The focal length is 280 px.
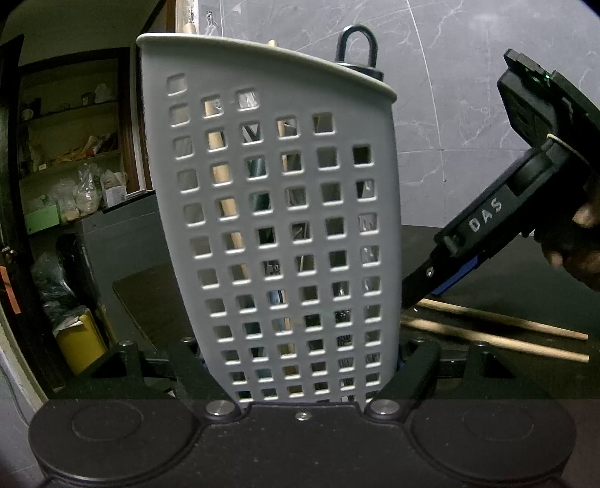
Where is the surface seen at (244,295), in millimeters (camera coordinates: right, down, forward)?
(-18, 12, 86)

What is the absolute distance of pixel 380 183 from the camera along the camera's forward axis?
0.077 meters

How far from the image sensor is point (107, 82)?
128.1cm

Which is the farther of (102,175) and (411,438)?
(102,175)

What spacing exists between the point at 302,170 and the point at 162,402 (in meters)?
0.072

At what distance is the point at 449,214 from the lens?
463 millimetres

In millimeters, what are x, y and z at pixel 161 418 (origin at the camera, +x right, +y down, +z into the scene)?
(-32, 37, 51)

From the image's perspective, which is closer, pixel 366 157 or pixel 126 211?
pixel 366 157

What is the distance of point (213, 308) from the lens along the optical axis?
0.085 meters

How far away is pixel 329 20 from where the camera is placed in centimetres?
45.8

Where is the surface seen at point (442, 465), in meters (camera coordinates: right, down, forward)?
(0.027, 0.040, 0.038)

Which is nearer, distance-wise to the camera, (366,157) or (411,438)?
(411,438)

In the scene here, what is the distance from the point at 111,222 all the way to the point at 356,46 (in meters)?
0.982

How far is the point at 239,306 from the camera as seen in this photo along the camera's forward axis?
0.279 ft

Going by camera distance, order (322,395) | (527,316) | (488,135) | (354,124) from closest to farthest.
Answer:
(354,124) → (322,395) → (527,316) → (488,135)

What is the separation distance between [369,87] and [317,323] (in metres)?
0.074

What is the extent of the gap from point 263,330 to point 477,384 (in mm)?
67

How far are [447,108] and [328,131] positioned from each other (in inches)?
18.43

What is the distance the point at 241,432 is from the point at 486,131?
516mm

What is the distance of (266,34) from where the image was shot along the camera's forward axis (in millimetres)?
582

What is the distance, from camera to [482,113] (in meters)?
0.352

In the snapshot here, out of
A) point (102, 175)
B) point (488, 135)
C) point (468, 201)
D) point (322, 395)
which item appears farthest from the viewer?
point (102, 175)

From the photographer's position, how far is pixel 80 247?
3.110 ft
